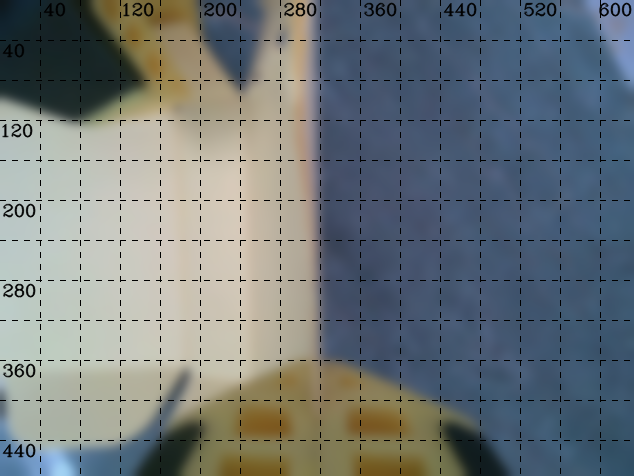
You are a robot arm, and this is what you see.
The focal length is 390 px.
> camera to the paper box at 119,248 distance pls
Approx. 20.7 cm.
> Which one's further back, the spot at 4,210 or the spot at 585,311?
The spot at 585,311.
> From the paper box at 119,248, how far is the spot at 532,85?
Approx. 31.3 cm.
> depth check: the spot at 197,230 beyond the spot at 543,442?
Nope.
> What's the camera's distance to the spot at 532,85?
Approx. 29.8 cm.
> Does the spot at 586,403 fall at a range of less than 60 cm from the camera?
Yep.
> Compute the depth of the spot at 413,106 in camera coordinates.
Approx. 27.5 cm.
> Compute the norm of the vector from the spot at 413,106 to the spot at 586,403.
Approx. 25.0 cm.
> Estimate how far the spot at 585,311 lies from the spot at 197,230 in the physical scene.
Approx. 28.3 cm.
